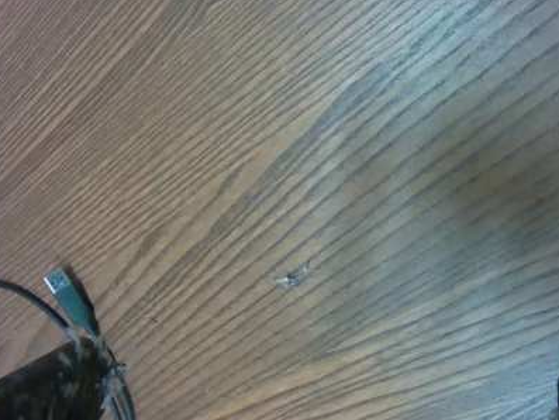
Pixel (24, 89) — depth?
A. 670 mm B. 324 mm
B.
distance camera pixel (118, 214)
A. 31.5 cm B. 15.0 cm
A.
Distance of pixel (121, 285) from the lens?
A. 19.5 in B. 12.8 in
B.
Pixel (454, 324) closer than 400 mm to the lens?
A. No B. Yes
B.
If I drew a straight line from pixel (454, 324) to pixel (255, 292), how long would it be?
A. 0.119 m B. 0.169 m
A.
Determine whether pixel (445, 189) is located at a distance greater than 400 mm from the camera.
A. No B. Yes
A.
